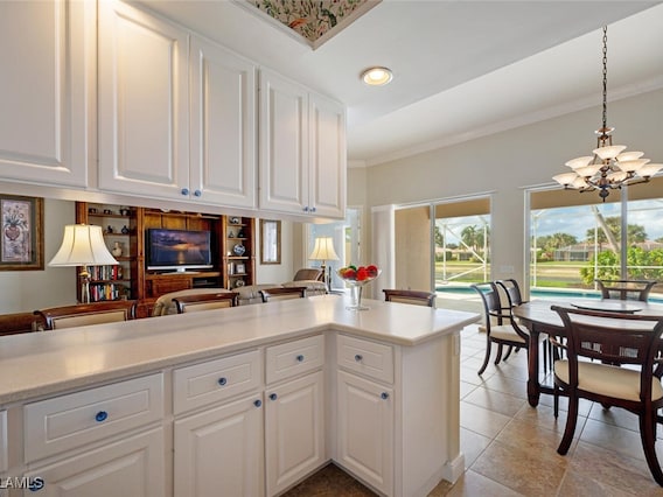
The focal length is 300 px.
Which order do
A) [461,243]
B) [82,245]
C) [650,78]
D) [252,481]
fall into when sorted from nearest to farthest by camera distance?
[252,481] → [82,245] → [650,78] → [461,243]

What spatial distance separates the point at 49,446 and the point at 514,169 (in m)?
5.47

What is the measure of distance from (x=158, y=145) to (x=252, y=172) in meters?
0.51

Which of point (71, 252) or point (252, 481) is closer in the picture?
point (252, 481)

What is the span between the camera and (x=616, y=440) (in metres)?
2.06

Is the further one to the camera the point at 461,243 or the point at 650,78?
the point at 461,243

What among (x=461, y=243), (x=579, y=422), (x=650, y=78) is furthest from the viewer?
(x=461, y=243)

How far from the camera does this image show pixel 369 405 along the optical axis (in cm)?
156

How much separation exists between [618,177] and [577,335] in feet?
6.50

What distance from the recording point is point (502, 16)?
4.87ft

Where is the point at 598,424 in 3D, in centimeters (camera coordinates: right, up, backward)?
(202, -133, -226)

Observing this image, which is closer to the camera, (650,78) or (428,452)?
(428,452)

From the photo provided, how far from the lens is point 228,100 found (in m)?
1.73

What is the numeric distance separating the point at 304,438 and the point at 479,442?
130 cm

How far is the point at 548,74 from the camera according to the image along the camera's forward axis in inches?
131

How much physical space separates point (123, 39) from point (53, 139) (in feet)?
1.86

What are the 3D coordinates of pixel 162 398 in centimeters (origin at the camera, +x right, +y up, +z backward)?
(-64, -57, -116)

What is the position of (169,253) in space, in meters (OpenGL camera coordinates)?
(-2.90, -0.10, -5.53)

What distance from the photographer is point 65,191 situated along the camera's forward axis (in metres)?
1.29

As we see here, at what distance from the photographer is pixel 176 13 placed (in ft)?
4.89

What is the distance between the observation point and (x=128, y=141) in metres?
1.40

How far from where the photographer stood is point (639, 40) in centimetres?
276

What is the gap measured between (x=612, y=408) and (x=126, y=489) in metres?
3.39
